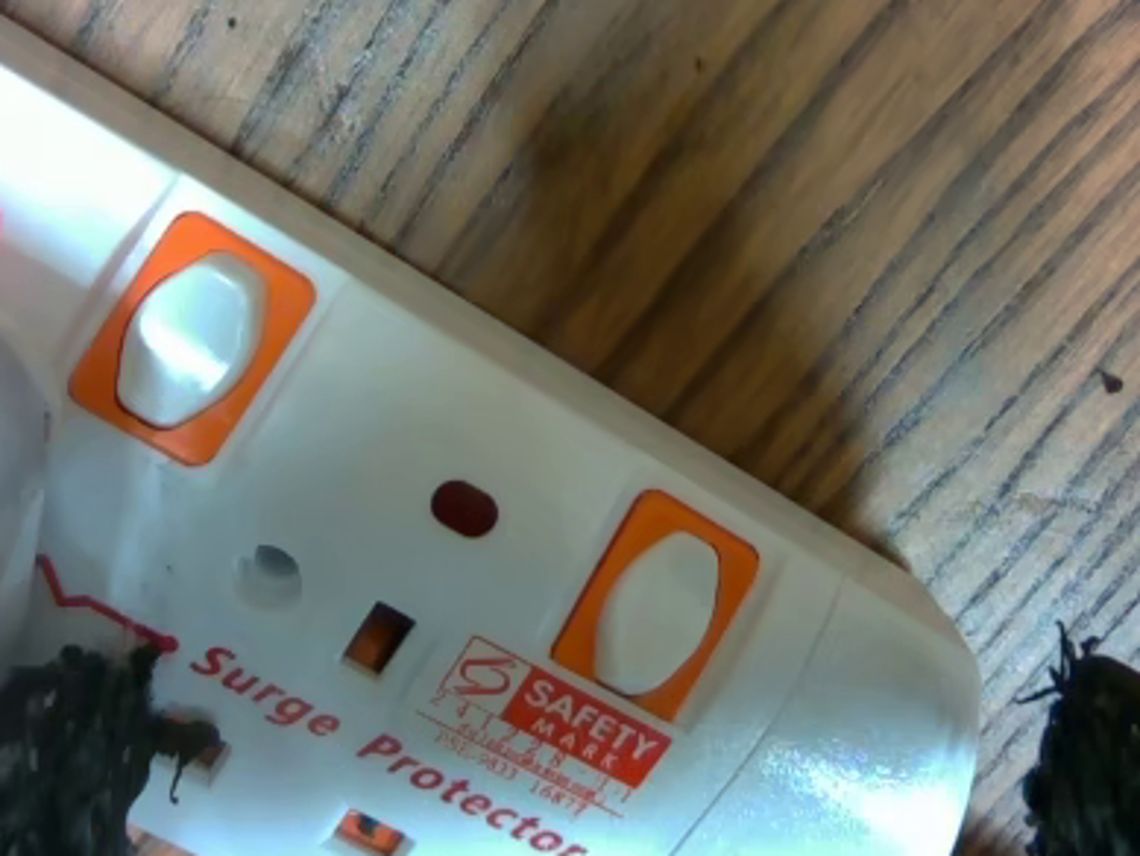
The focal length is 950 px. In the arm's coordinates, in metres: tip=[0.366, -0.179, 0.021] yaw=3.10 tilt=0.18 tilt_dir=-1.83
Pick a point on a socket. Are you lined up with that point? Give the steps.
Socket: pixel (490, 625)
Where the gripper would land: (594, 668)
Offset right in the image ~ -0.011 m
Offset up in the image ~ 0.005 m
Image right, in the arm's axes = (cos(yaw), sin(yaw)) = (cos(3.10), sin(3.10)) = (-0.999, 0.042)
Image up, in the arm's axes = (-sin(yaw), cos(yaw)) = (-0.042, -0.999)
Move = offset right * image right + offset up * image up = -0.011 * (-0.999, 0.042) + 0.005 * (-0.042, -0.999) = (0.011, -0.005) m
Target = tip + move = (0.366, -0.179) + (0.011, -0.005) = (0.377, -0.184) m
Length of the move = sqrt(0.011**2 + (-0.005)**2) = 0.012 m
Lined up (within 0.02 m)? 0.012 < 0.02, so yes
